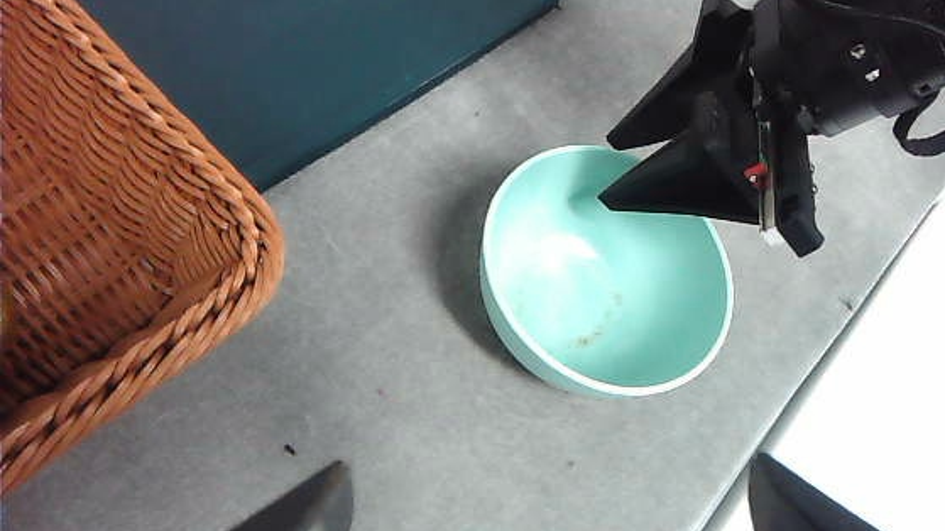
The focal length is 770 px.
If I want the fingers aimed exactly at the dark tray at pixel x=289, y=7, how do I shift them without going forward?
(A) right by 134mm and down by 71mm
(B) left by 134mm and up by 71mm
(C) right by 134mm and up by 71mm
(D) left by 134mm and down by 71mm
Answer: B
What direction, left or right, puts the gripper in line with the bowl at pixel x=609, y=286?
(A) left
(B) right
Answer: B
How far is the dark tray at pixel x=289, y=7 beyond where the jaws currently end, along the gripper axis?
(A) 1250mm
(B) 154mm
(C) 623mm
(D) 310mm
Answer: D
What's the approach-axis offset to the bowl at pixel x=609, y=286 from the fingertips?
(A) 138mm
(B) 70mm
(C) 270mm
Answer: C
